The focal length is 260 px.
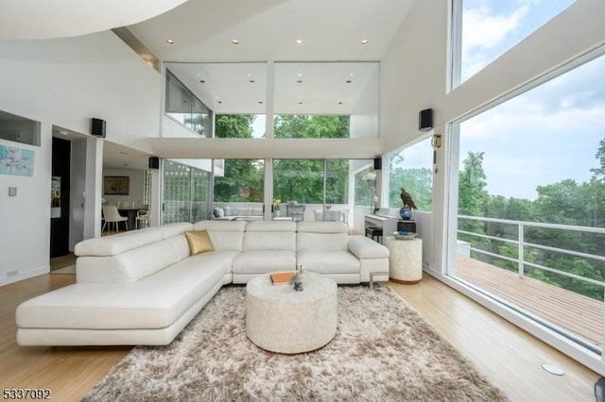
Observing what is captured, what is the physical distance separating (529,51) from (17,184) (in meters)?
6.23

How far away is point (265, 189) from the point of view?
22.7 feet

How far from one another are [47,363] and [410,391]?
2.50 m

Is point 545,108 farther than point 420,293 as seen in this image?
No

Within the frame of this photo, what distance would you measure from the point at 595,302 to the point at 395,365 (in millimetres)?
2390

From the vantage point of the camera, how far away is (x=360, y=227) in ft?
26.3

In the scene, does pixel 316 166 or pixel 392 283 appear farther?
pixel 316 166

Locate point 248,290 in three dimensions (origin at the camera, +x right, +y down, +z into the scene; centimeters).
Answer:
(-46, 76, 221)

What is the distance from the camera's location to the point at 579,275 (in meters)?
2.47

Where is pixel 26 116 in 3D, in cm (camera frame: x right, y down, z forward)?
(-384, -118, 361)

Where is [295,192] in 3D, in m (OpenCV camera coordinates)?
(-0.20, -0.25, 7.13)

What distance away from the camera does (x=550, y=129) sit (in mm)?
2598

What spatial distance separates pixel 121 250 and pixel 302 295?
5.96 feet

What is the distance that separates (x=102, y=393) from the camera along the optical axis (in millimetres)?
1554

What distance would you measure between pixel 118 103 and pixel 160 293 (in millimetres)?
4950

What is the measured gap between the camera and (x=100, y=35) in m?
4.69

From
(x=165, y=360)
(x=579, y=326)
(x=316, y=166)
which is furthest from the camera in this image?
(x=316, y=166)

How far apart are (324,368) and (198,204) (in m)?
6.53

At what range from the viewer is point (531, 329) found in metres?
2.31

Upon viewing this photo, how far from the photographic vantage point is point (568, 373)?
1.81 metres

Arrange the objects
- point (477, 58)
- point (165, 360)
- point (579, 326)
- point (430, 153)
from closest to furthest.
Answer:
point (165, 360), point (579, 326), point (477, 58), point (430, 153)

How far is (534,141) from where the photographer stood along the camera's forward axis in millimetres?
2766
